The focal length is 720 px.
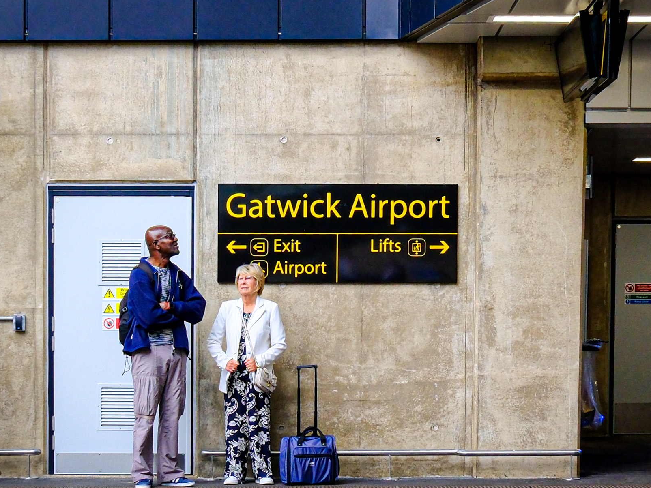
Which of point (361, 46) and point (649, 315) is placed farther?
point (649, 315)

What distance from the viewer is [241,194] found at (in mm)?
6554

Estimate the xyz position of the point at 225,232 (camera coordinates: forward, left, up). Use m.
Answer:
(6.56, 0.90, 0.11)

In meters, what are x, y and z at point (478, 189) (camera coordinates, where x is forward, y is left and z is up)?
(6.46, -1.39, 0.49)

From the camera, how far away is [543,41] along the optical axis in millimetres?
6345

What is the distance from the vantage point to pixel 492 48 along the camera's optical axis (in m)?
6.37

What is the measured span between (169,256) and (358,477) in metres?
2.62

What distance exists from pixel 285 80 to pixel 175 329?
8.02ft

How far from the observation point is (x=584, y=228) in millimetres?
8213

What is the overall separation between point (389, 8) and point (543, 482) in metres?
4.46

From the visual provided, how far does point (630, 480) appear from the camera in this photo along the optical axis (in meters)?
6.45

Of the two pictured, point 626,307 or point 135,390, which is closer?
point 135,390

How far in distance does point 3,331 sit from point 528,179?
195 inches

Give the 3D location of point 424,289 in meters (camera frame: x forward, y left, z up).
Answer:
(6.58, -0.91, -0.42)

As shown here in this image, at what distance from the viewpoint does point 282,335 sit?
20.3ft

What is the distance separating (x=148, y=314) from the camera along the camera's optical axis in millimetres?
5922

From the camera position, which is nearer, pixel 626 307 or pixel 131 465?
pixel 131 465

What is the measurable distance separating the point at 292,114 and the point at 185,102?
0.97 meters

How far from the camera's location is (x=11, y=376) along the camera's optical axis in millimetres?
6662

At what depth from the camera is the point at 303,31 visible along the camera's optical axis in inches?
257

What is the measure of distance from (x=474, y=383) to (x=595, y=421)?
1742 mm
